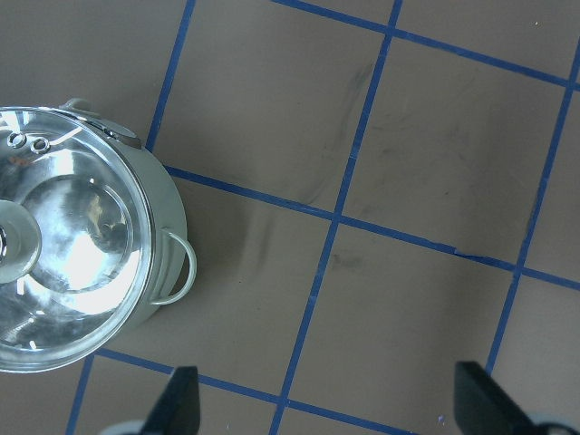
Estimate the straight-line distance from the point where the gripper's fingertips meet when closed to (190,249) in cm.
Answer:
26.3

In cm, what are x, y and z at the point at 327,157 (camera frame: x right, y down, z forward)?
(4.0, -7.1, 51.7)

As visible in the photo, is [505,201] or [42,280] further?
[505,201]

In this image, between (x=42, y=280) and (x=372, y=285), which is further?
(x=372, y=285)

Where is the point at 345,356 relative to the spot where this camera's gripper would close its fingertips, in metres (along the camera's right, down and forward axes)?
(0.052, 0.117, 0.363)

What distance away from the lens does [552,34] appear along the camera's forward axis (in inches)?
20.38

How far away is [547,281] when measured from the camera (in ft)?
1.73

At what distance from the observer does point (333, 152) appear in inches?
20.35

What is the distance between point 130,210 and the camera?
394 millimetres

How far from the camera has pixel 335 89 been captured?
1.690 ft

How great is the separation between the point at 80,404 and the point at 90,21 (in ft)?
1.55

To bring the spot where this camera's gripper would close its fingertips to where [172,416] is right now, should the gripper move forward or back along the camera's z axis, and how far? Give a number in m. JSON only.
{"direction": "back", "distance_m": 0.045}

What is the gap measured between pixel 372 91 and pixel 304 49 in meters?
0.10

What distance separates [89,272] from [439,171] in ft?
1.37

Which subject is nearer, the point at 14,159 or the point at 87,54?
the point at 14,159

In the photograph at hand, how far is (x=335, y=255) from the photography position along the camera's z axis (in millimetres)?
520

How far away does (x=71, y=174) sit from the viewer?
0.43 metres

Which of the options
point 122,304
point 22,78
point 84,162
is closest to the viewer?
point 122,304

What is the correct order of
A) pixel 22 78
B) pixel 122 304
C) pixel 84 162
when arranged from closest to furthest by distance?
pixel 122 304 < pixel 84 162 < pixel 22 78

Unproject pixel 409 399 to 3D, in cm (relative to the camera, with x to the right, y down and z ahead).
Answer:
(14.3, 23.2, 52.6)

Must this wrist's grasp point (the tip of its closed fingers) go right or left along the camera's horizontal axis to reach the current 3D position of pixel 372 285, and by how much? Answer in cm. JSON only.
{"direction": "right", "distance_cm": 8.4}

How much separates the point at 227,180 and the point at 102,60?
0.21 meters

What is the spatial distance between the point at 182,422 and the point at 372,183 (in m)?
0.43

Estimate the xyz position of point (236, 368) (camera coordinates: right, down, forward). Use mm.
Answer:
(-73, 191, 521)

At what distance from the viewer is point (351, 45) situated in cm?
51.5

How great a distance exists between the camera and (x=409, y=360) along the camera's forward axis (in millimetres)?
524

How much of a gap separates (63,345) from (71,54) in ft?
1.12
